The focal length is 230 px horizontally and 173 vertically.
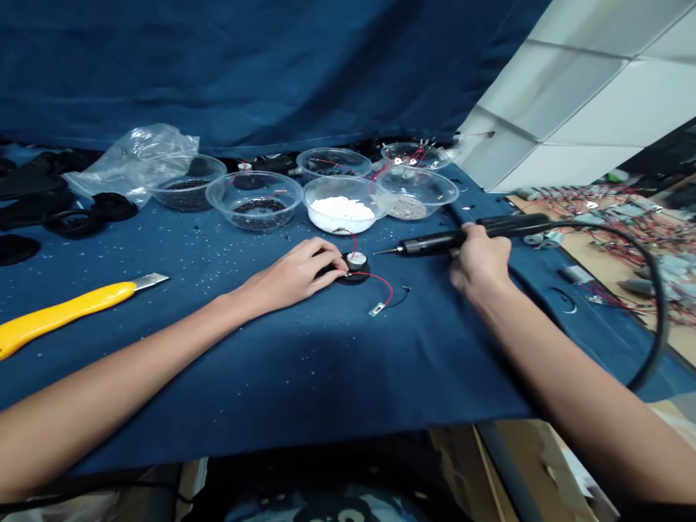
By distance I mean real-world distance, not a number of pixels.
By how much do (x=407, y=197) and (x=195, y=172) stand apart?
1.353 feet

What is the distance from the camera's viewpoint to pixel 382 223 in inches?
16.18

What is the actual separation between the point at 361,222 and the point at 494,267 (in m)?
0.201

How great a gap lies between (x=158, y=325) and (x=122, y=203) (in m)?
0.272

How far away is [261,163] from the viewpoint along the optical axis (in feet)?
1.428

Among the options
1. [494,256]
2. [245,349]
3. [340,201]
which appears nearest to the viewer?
[245,349]

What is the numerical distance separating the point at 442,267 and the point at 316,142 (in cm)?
39.7

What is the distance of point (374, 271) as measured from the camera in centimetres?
34.5

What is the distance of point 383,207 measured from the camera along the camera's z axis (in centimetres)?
42.8

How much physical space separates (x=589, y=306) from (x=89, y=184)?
83.1cm

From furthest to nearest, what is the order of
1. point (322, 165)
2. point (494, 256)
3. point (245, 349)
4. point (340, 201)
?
point (322, 165), point (340, 201), point (494, 256), point (245, 349)

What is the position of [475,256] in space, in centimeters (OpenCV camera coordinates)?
(13.8, -0.7, 27.7)

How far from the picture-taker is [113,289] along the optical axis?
0.729 ft

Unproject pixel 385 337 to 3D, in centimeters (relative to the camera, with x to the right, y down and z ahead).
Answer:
(4.2, 12.0, 28.0)

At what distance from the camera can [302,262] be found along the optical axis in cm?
24.4

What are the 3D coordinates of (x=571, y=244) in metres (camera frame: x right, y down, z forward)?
(0.387, -0.038, 0.468)

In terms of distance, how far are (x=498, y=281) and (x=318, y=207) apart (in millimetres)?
282

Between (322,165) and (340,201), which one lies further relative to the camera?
(322,165)

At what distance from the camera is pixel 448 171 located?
0.595 metres

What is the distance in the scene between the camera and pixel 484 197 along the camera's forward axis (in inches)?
21.34

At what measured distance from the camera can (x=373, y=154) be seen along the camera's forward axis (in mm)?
578

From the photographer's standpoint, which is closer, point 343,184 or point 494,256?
point 494,256
